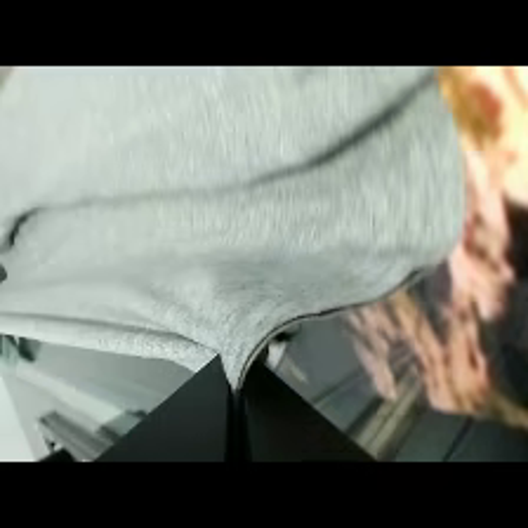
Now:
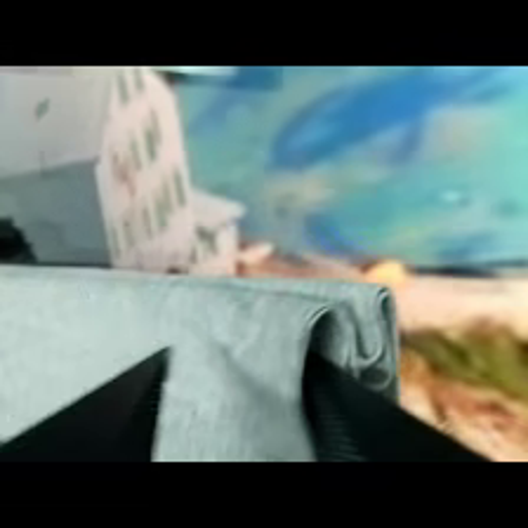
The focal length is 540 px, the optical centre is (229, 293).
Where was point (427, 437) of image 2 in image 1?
on the gripper
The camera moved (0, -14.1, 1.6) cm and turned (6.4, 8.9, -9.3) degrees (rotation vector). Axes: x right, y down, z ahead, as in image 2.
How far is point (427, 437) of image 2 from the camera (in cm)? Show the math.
Match in image 1: it moves with the camera, so can't triangulate
Depth by eye ≈ 14.7 cm
